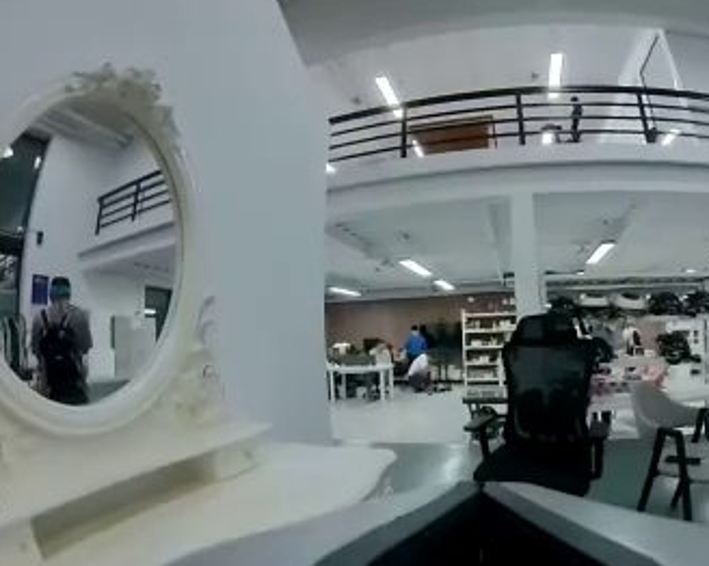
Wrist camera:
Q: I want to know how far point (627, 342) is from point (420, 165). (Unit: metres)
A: 2.94 meters or so.
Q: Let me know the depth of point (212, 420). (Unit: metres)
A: Estimated at 0.83 meters.
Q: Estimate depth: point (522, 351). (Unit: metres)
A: 1.57 meters, roughly.
